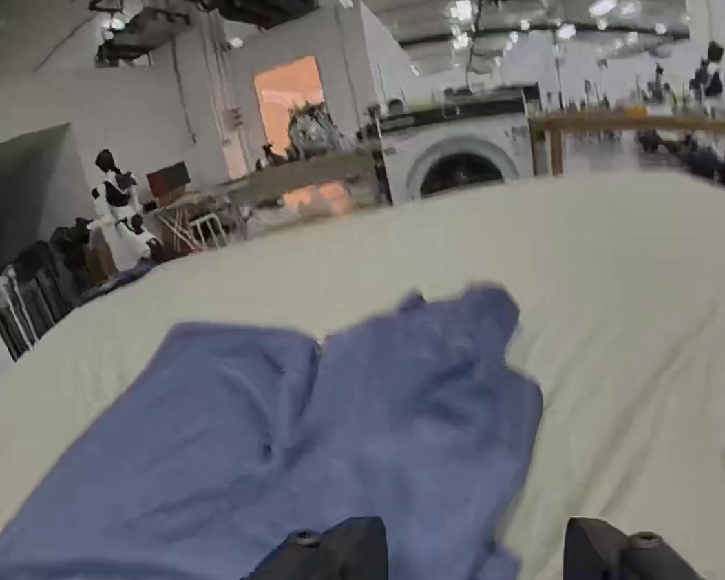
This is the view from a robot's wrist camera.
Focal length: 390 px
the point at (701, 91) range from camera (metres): 2.8
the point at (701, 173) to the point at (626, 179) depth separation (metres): 2.0
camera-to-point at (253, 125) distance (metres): 6.4
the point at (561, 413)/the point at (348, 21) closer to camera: point at (561, 413)
